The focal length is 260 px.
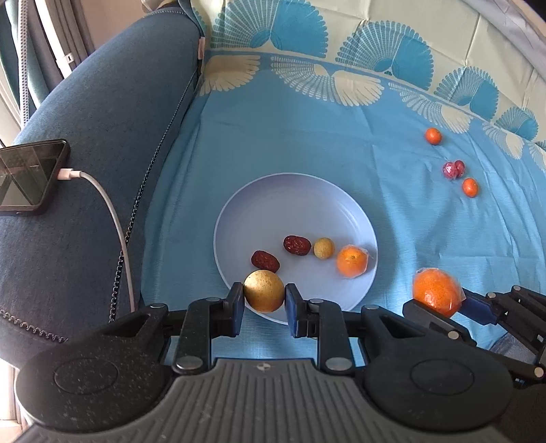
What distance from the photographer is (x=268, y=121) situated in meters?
0.420

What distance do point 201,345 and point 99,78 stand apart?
34.4 centimetres

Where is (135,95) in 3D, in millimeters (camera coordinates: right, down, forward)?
(-170, -172, 267)

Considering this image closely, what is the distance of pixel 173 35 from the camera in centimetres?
35.1

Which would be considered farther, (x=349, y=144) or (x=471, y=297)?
(x=349, y=144)

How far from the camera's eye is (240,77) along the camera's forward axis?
48.8cm

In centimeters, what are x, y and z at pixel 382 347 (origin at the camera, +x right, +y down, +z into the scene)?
(3.5, 3.6, 6.5)

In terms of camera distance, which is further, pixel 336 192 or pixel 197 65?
pixel 197 65

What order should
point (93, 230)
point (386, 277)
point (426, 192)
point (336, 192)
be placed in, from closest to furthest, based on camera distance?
point (93, 230), point (386, 277), point (336, 192), point (426, 192)

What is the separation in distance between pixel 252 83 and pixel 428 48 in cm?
46.3

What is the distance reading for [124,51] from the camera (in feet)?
0.904

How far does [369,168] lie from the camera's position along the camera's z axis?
39.0cm

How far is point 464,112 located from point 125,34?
86.2cm

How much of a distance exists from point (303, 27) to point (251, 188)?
1.377 feet

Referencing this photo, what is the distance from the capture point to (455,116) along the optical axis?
0.499 metres

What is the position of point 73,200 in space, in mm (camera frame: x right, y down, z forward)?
(-170, -24, 176)

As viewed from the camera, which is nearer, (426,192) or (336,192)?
(336,192)

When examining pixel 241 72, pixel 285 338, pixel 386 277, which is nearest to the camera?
pixel 285 338

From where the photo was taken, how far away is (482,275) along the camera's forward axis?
304 mm

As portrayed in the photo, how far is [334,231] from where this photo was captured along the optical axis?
320 mm

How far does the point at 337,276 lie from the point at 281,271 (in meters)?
0.068

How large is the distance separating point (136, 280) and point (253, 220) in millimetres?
159

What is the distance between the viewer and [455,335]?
0.103m
